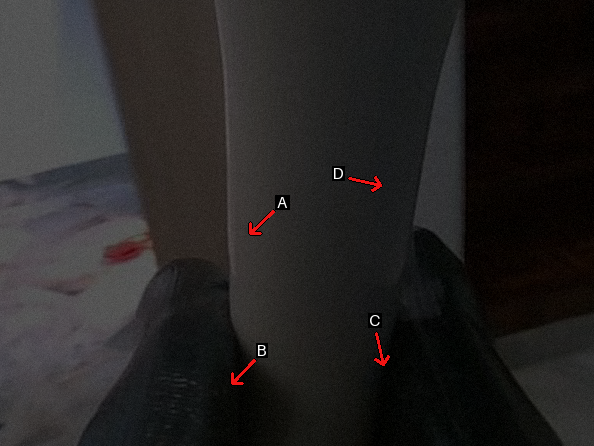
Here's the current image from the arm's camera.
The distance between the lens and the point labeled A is 6.9 centimetres.
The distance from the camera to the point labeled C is 7.6 centimetres.
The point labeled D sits 6.6 centimetres from the camera.
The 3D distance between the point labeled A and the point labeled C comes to 2.3 centimetres.
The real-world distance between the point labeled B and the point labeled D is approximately 2.6 centimetres.
